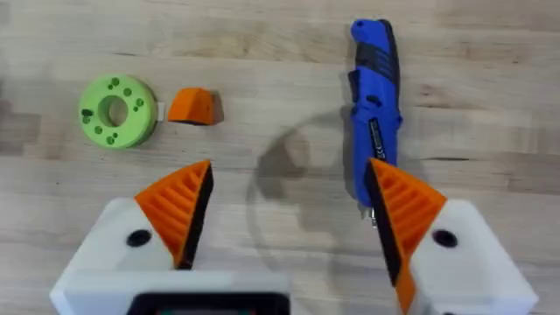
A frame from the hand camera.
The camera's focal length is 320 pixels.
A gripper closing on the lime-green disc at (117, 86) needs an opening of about 88 millimetres.
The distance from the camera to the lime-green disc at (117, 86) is 375 millimetres.
